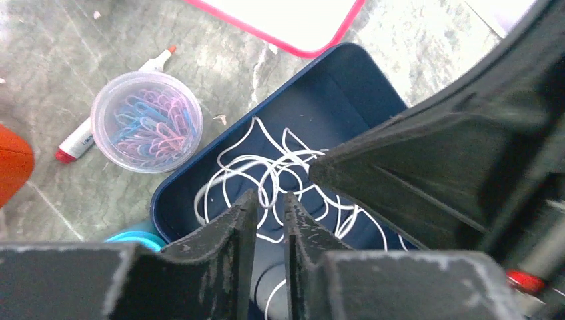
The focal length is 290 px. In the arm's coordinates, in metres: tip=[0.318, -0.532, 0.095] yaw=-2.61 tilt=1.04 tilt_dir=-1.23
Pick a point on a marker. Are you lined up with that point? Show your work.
Marker: at (73, 147)
Going straight down, the gripper lands at: (241, 196)
Offset right in the picture ≈ -0.114 m
Offset up in the picture ≈ 0.031 m
Picture right, in the arm's axes = (cos(yaw), sin(yaw)) = (cos(-2.61), sin(-2.61)) = (-0.862, -0.507)
Picture up, in the arm's axes = (-sin(yaw), cos(yaw)) = (0.507, -0.862)
Move = offset right × picture right + offset up × picture up = -0.114 × (-0.862, -0.507) + 0.031 × (0.507, -0.862) = (0.114, 0.031) m
Goal = tip + move = (0.318, -0.532) + (0.114, 0.031) = (0.432, -0.501) m
Length of the move = √(0.114² + 0.031²) = 0.118 m
Lined up (within 0.02 m)? 0.118 ≥ 0.02, so no
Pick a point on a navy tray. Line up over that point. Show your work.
Navy tray: at (338, 99)
Going straight down, the gripper lands at: (241, 196)
Offset right in the picture ≈ 0.085 m
Offset up in the picture ≈ 0.087 m
Picture right, in the arm's axes = (cos(yaw), sin(yaw)) = (cos(-2.61), sin(-2.61)) = (-0.862, -0.507)
Picture up, in the arm's axes = (-sin(yaw), cos(yaw)) = (0.507, -0.862)
Move = offset right × picture right + offset up × picture up = 0.085 × (-0.862, -0.507) + 0.087 × (0.507, -0.862) = (-0.029, -0.118) m
Goal = tip + move = (0.318, -0.532) + (-0.029, -0.118) = (0.289, -0.650) m
Length of the move = √((-0.029)² + (-0.118)²) = 0.122 m
Lined up before moving (within 0.02 m)? 0.122 ≥ 0.02, so no
